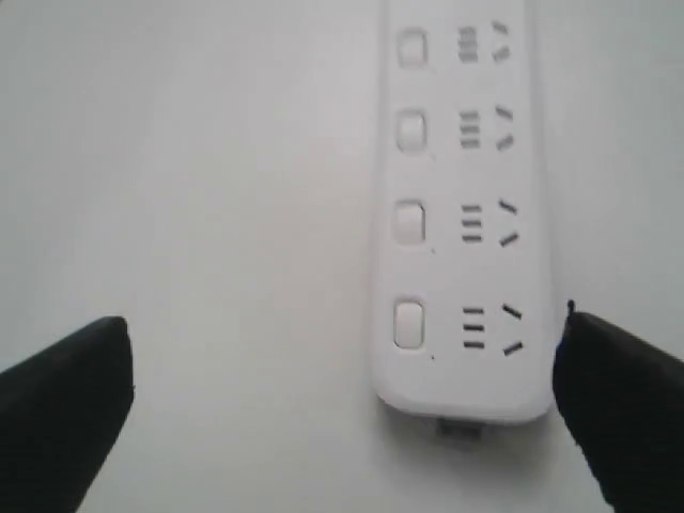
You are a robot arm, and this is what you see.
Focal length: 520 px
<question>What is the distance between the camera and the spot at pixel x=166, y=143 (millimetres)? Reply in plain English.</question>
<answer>I'd say 305 mm.</answer>
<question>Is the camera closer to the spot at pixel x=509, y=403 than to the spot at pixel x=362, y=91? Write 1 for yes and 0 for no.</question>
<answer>1</answer>
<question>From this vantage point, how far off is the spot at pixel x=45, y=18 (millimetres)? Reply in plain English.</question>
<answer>The spot at pixel x=45, y=18 sits about 364 mm away.</answer>
